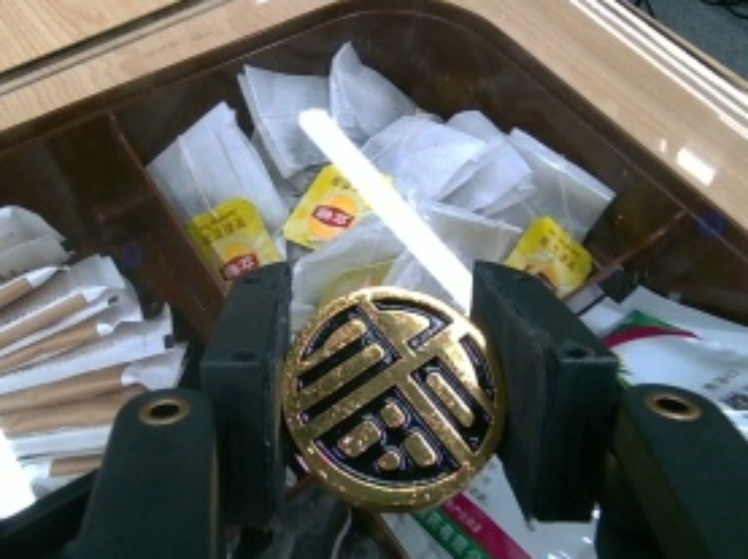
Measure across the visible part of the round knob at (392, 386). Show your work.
Real size ~ 3.3 cm
Opposite edges: (392, 287), (392, 511)
Size in pixels = 511 - 287 = 224 px
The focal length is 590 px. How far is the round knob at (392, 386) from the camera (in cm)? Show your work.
Distance = focal length * real size / size in pixels = 590 * 3.3 / 224 = 8.7 cm
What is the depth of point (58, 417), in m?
0.141
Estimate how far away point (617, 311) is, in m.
0.191
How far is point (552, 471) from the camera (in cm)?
7.5
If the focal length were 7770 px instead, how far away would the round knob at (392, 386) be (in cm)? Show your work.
Distance = focal length * real size / size in pixels = 7770 * 3.3 / 224 = 114.5 cm
